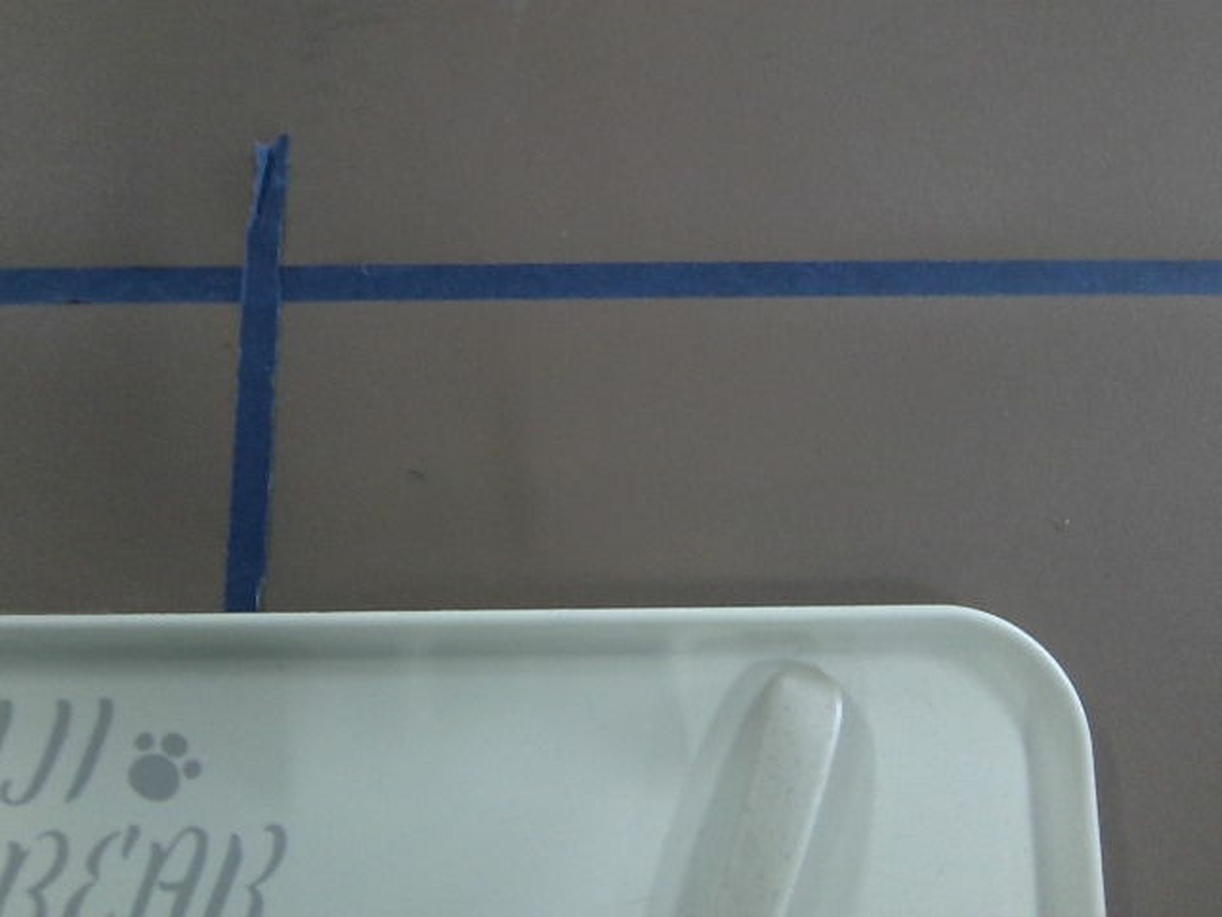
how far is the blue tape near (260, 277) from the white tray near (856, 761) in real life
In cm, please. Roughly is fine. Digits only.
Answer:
19
